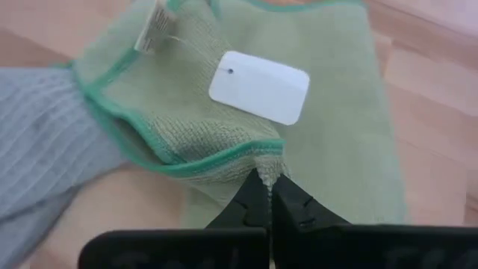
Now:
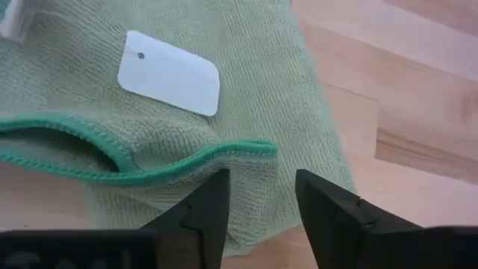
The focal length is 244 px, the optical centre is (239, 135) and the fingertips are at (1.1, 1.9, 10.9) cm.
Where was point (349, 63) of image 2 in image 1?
[437, 127]
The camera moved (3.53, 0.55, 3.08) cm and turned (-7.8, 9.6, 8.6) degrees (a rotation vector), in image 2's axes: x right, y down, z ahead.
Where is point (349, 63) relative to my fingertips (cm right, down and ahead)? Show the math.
Same point in image 1: (437, 127)
Lens distortion: small, but there's too little parallax to triangulate reliably
Depth ≈ 18.0 cm
Right of the camera = (x - centre x) * depth / focal length = (349 - 239) * 18.0 / 244 = 8.1 cm
Down from the camera = (y - centre y) * depth / focal length = (63 - 135) * 18.0 / 244 = -5.3 cm
From the fingertips = (right, down, depth) - fingertips = (8.1, -5.3, 18.0) - (1.1, 1.9, 10.9) = (7.0, -7.2, 7.1) cm
Between the fingers? no
